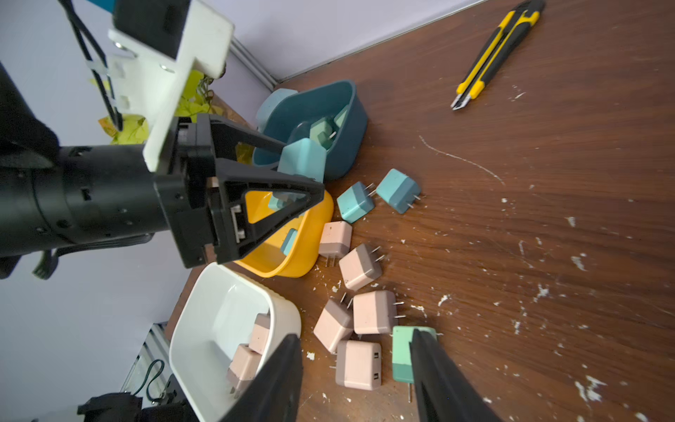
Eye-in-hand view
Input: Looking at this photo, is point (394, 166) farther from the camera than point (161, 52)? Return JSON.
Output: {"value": true}
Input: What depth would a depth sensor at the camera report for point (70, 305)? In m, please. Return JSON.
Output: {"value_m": 0.51}
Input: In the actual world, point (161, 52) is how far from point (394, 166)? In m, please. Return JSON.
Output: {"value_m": 0.31}
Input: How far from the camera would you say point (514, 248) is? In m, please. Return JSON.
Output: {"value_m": 0.24}
